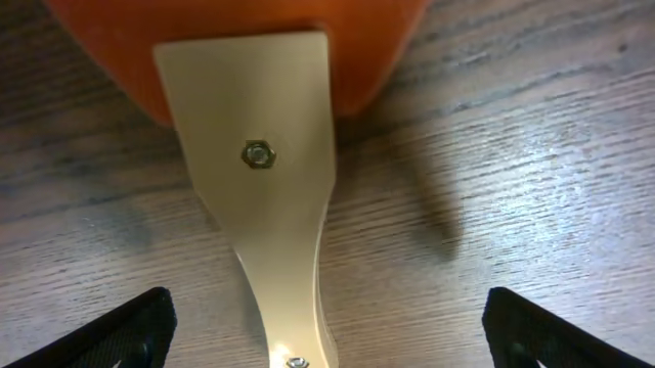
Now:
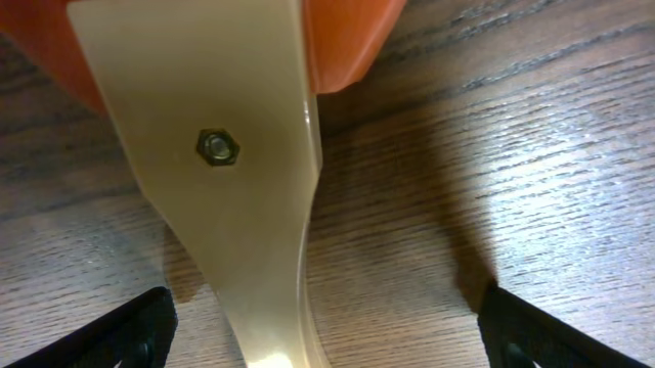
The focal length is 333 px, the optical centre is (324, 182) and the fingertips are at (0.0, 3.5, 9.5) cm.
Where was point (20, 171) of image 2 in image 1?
[83, 168]
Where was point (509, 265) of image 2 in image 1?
[489, 255]
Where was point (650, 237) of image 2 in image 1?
[605, 234]
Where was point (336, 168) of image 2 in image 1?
[345, 171]
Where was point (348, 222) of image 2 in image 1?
[354, 216]
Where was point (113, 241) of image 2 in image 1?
[153, 230]
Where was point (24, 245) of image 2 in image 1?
[77, 232]
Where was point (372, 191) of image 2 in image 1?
[375, 191]
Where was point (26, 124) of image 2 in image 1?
[92, 130]
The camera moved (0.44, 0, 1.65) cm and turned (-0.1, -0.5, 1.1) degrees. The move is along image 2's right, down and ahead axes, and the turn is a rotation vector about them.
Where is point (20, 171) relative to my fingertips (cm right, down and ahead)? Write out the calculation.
Same point in image 1: (83, 168)
Lens distortion: small
Corrected for the turn = (83, 168) rotated by (0.1, 0.5, -1.1) degrees = (87, 172)
Parallax in x = 87 - 20 = 67 px
Pixels from centre = 87 - 324 = -237 px
Depth = (focal length × move right - pixels from centre × move ahead) / parallax = (333 × 0.44 - (-237) × 1.65) / 67 = (146.52 - (-391.05)) / 67 = 537.57 / 67 = 8.0 cm
Right of the camera = (x - centre x) × depth / focal length = (20 - 324) × 8.0 / 333 = -7.3 cm
Down from the camera = (y - centre y) × depth / focal length = (171 - 182) × 8.0 / 333 = -0.3 cm
Offset = (right, down, depth) - fingertips = (-7.3, -0.3, 8.0) - (0.0, 3.5, 9.5) = (-7.3, -3.8, -1.5) cm
Is that point where the fingertips would close? no
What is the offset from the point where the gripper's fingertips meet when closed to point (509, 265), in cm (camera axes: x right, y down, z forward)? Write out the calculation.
Same point in image 1: (489, 255)
Lens distortion: small
Corrected for the turn = (489, 255) rotated by (0.1, 0.5, -1.1) degrees = (494, 251)
Parallax in x = 494 - 509 = -15 px
Pixels from centre = 494 - 324 = 170 px
Depth = (focal length × move right - pixels from centre × move ahead) / parallax = (333 × 0.44 - 170 × 1.65) / (-15) = (146.52 - 280.5) / (-15) = -133.98 / (-15) = 8.9 cm
Right of the camera = (x - centre x) × depth / focal length = (509 - 324) × 8.9 / 333 = 4.9 cm
Down from the camera = (y - centre y) × depth / focal length = (265 - 182) × 8.9 / 333 = 2.2 cm
Offset = (right, down, depth) - fingertips = (4.9, 2.2, 8.9) - (0.0, 3.5, 9.5) = (4.9, -1.3, -0.6) cm
Is that point where the fingertips would close? maybe
